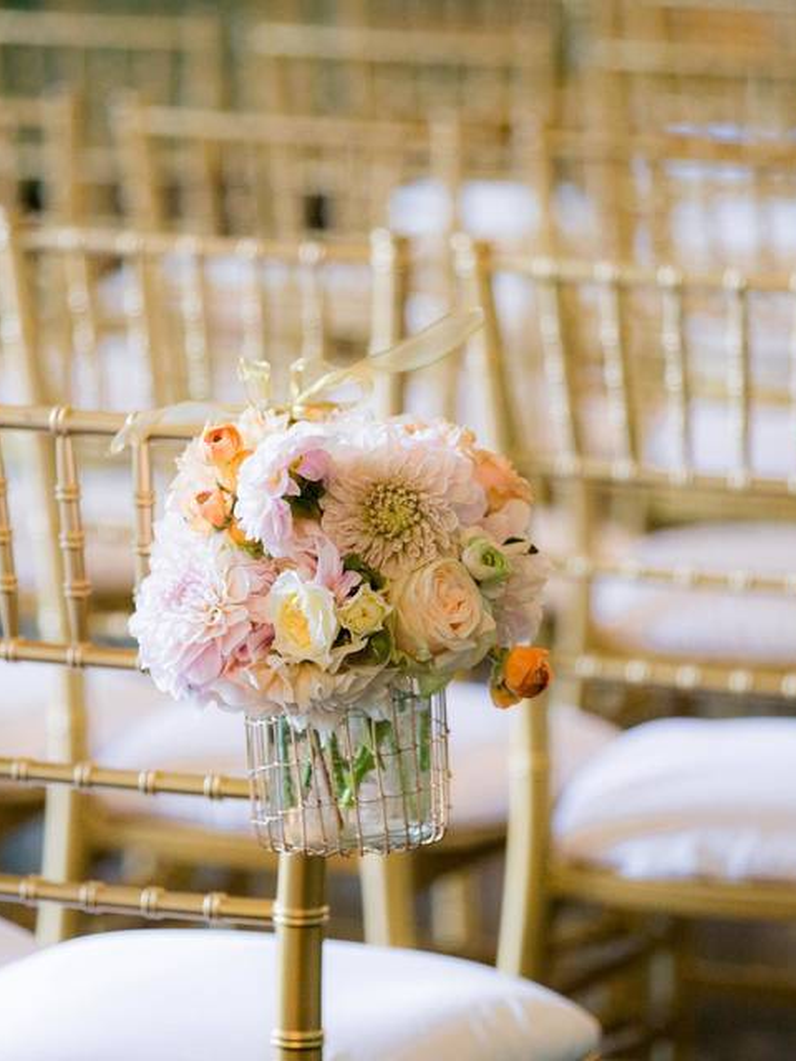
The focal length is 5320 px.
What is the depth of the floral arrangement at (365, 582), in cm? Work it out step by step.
Edges: (140, 582), (544, 582)
True span ~ 23.2 cm
Apparent span = 544 - 140 = 404 px
Depth = focal length * true span / apparent span = 5320 * 23.2 / 404 = 305.5 cm
